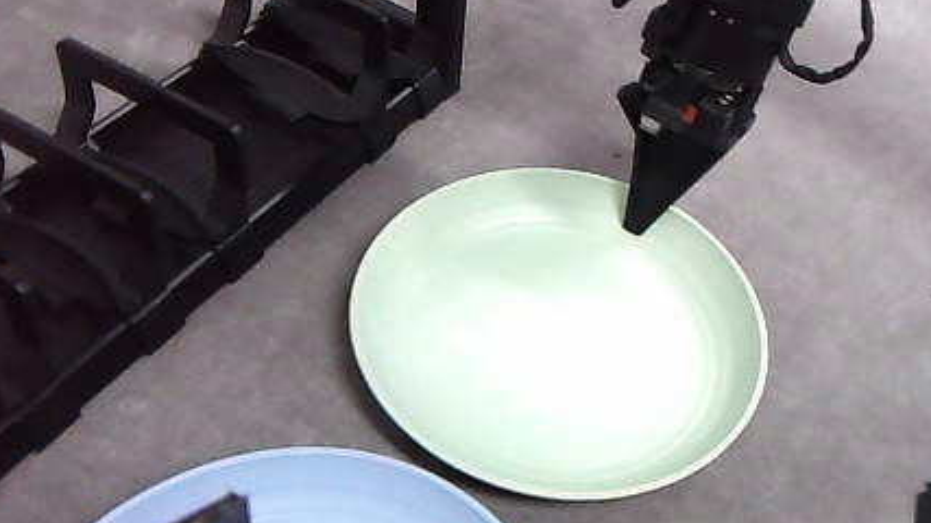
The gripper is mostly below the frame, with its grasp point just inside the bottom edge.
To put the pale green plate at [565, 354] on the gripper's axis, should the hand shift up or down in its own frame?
down

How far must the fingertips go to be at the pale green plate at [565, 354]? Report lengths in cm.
35.4

